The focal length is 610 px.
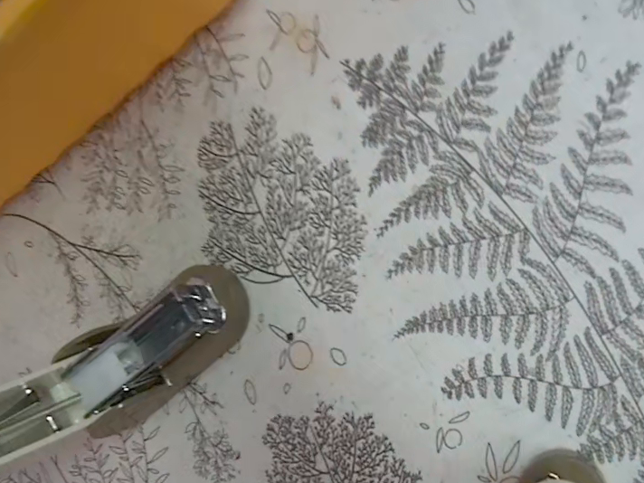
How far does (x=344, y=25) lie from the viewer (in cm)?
20.6

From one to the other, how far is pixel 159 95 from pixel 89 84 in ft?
0.086

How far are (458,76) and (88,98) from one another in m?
0.119

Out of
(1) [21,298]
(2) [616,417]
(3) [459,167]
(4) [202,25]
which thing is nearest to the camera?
(2) [616,417]

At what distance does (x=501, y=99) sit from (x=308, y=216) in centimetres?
7.1

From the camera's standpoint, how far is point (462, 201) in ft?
0.606

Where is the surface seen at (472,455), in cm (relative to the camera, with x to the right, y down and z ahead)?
(4.7, 6.3, 17.8)

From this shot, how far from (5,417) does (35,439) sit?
0.41 inches

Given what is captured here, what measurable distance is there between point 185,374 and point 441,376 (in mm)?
89

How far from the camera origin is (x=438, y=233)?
0.188 metres

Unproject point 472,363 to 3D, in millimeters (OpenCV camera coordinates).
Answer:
(47, 35, 180)

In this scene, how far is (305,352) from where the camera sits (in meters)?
0.206

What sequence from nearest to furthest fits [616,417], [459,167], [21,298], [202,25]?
[616,417] → [459,167] → [202,25] → [21,298]

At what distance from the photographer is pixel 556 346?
0.169 meters

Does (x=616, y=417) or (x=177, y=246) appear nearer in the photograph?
(x=616, y=417)

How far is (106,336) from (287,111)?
9.2cm

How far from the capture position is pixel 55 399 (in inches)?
8.33

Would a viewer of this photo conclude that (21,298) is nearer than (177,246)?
No

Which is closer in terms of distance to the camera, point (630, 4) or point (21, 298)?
point (630, 4)

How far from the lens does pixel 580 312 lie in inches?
6.56

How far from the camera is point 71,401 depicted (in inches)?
8.35

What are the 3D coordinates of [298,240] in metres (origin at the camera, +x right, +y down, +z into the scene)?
(-0.006, 0.001, 0.209)

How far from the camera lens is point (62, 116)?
0.223m
